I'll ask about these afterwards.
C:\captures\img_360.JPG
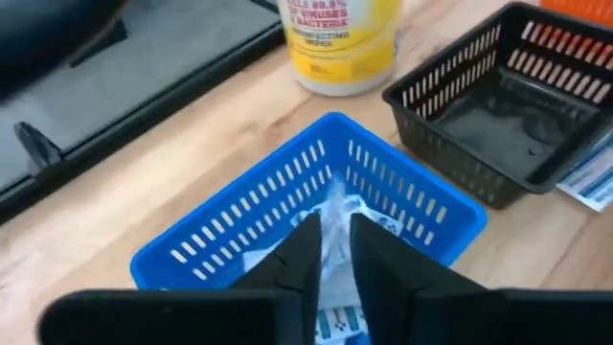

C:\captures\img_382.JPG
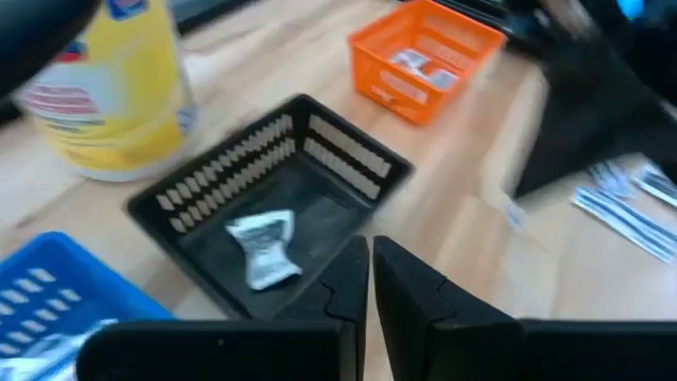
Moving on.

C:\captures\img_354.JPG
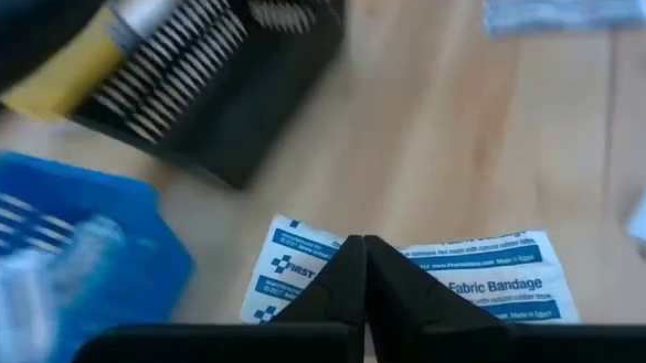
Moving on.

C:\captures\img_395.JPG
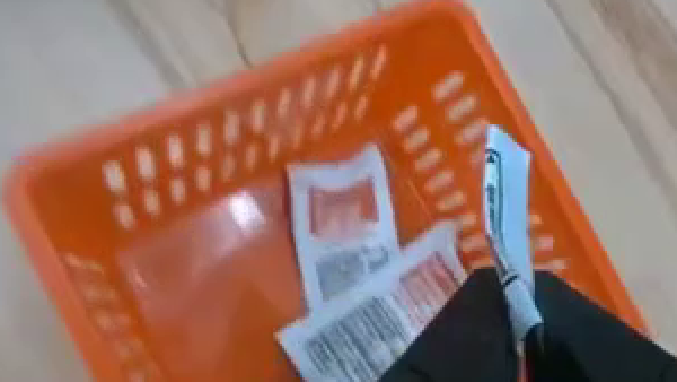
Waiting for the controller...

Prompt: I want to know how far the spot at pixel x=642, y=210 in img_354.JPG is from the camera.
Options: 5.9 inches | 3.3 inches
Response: 5.9 inches

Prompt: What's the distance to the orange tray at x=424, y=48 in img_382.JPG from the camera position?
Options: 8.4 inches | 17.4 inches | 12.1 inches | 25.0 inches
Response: 17.4 inches

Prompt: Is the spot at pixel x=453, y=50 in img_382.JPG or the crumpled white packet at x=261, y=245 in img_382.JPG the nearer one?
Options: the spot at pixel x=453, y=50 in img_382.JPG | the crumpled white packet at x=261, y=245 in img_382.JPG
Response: the crumpled white packet at x=261, y=245 in img_382.JPG

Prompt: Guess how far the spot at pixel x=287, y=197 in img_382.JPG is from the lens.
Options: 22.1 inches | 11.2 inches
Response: 11.2 inches

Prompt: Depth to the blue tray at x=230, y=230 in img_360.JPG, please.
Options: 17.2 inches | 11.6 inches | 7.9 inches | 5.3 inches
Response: 7.9 inches

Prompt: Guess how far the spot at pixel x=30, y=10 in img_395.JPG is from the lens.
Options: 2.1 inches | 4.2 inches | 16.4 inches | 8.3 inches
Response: 8.3 inches

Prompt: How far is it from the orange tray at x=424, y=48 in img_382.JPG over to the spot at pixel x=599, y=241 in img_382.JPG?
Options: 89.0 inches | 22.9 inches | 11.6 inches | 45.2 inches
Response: 11.6 inches

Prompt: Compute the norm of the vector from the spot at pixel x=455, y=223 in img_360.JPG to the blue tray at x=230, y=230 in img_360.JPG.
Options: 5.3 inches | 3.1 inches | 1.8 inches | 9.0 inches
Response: 5.3 inches

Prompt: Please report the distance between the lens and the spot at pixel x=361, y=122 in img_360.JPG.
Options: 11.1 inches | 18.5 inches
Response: 11.1 inches

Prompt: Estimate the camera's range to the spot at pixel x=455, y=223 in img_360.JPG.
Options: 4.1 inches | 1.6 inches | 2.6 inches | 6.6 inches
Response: 6.6 inches

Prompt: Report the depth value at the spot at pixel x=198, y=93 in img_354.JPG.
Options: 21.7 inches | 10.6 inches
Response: 10.6 inches

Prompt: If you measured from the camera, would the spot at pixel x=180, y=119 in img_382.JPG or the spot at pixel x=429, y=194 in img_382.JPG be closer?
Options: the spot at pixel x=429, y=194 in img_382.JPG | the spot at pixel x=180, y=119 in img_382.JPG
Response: the spot at pixel x=180, y=119 in img_382.JPG

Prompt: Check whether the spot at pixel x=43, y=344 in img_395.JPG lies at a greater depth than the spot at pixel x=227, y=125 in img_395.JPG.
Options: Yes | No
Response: Yes

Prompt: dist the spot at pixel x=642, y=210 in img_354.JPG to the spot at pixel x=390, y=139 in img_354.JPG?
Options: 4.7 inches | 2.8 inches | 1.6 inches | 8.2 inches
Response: 4.7 inches

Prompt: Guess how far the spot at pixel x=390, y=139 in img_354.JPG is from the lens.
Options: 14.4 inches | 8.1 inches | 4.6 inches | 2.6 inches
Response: 8.1 inches

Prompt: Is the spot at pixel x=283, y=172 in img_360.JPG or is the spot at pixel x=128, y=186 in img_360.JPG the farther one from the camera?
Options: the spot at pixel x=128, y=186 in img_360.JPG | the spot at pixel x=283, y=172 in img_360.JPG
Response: the spot at pixel x=128, y=186 in img_360.JPG

